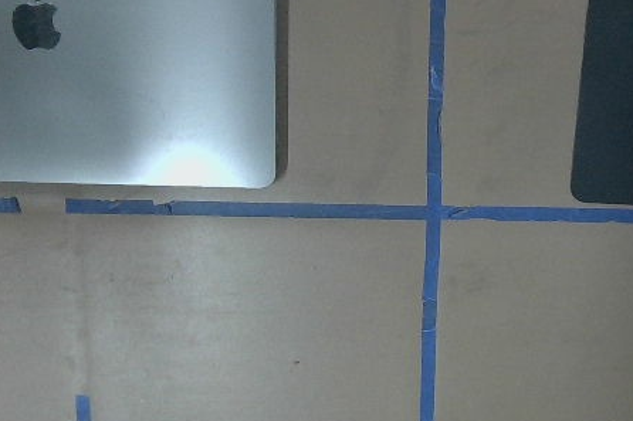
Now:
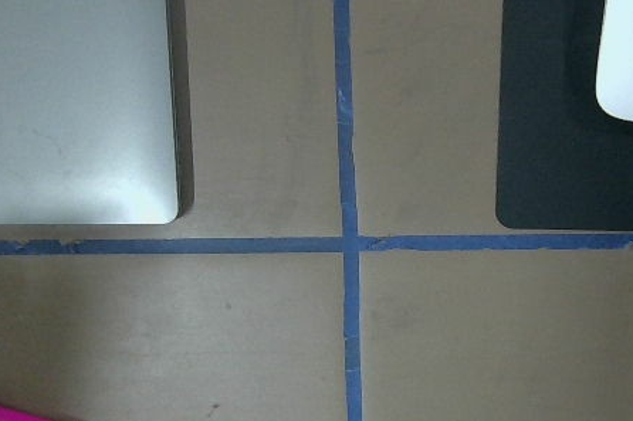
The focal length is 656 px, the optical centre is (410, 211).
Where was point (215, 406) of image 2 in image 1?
[296, 362]
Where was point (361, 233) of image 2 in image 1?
[444, 202]
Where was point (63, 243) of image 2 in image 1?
[156, 203]
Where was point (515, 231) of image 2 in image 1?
[587, 205]
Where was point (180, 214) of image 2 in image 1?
[275, 180]
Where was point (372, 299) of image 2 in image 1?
[451, 265]
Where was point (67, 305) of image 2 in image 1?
[158, 263]
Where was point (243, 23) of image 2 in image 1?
[344, 0]
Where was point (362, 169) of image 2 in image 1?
[449, 142]
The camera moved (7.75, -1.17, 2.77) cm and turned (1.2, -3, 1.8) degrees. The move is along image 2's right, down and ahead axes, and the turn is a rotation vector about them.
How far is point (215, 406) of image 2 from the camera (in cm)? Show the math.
Match in image 1: (296, 362)
Lens distortion: small
With the camera's turn undone = (296, 362) rotated by (-1.2, 3, -1.8) degrees = (336, 378)
Parallax in x = 336 - 215 = 121 px
Pixels from centre = 336 - 410 = -74 px
Depth = (focal length × move right - pixels from centre × move ahead) / parallax = (656 × 7.75 - (-74) × 2.77) / 121 = (5084 - (-204.98)) / 121 = 5288.98 / 121 = 43.7 cm
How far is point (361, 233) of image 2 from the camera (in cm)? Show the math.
Match in image 1: (444, 202)
Lens distortion: small
With the camera's turn undone = (444, 202) rotated by (-1.2, 3, -1.8) degrees = (478, 214)
Parallax in x = 478 - 361 = 117 px
Pixels from centre = 478 - 410 = 68 px
Depth = (focal length × move right - pixels from centre × move ahead) / parallax = (656 × 7.75 - 68 × 2.77) / 117 = (5084 - 188.36) / 117 = 4895.64 / 117 = 41.8 cm
